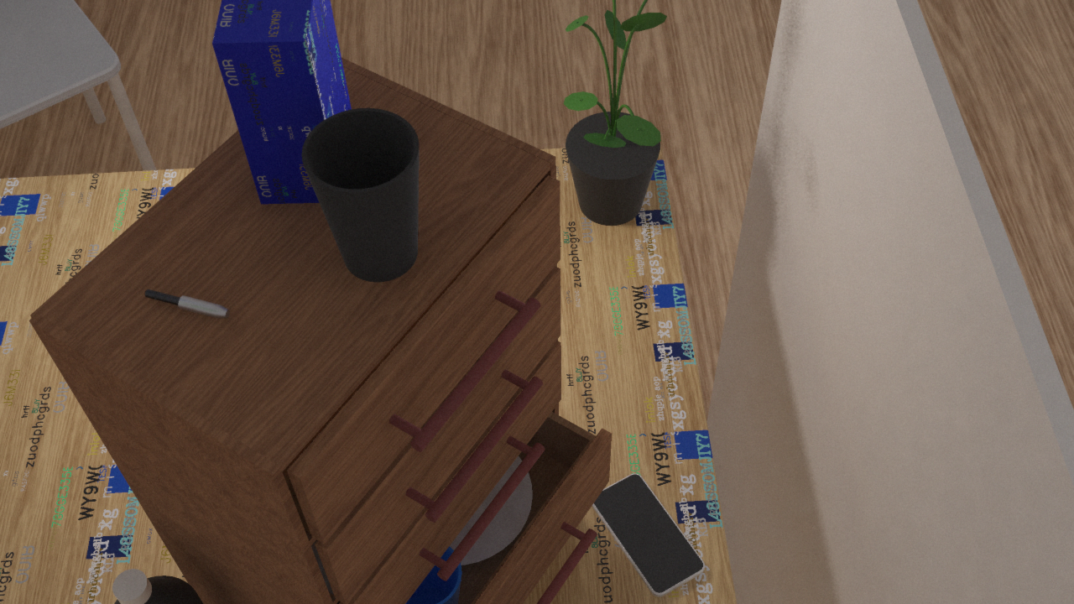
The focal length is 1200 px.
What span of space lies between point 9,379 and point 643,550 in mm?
850

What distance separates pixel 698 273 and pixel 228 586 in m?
1.778

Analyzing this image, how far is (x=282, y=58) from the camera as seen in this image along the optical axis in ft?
2.746

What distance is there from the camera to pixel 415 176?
841 mm

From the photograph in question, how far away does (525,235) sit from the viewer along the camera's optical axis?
971 mm

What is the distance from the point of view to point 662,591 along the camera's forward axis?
4.469ft

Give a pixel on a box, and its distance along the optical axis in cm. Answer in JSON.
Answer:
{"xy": [279, 85], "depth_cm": 85.8}

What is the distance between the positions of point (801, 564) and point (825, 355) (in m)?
0.359

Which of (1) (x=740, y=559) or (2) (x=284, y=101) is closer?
(2) (x=284, y=101)

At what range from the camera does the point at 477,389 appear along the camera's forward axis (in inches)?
40.56

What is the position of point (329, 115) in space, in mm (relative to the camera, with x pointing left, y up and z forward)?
(157, 141, 906)

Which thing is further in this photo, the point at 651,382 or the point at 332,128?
the point at 651,382

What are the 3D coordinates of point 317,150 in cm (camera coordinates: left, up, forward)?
(15.6, 10.8, 85.4)

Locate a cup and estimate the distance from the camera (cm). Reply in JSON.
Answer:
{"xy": [376, 212], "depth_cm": 83.3}

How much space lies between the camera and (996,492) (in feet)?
3.188

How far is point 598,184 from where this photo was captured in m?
1.616

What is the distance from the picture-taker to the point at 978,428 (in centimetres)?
100.1

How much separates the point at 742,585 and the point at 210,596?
46.64 inches

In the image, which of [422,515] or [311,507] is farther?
[422,515]
